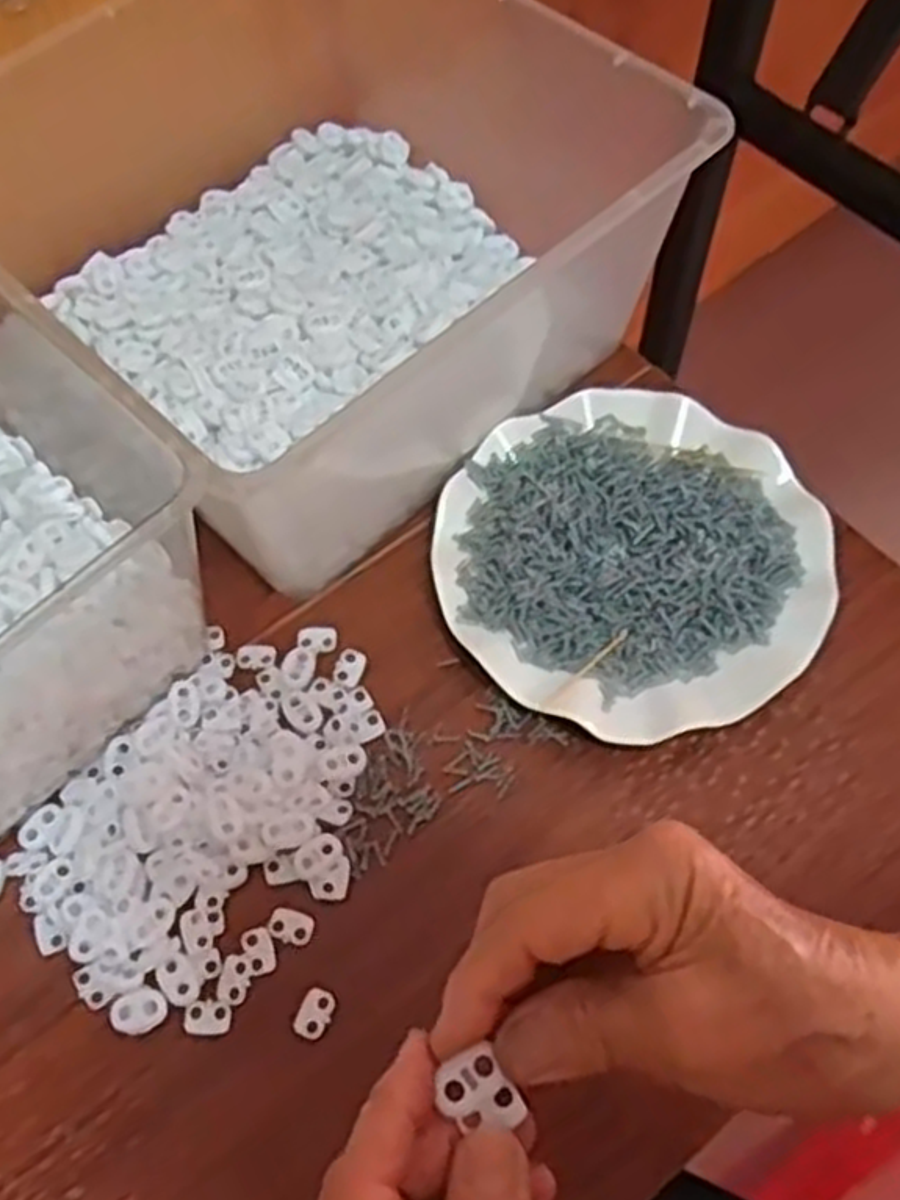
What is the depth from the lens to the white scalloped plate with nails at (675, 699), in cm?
52.6
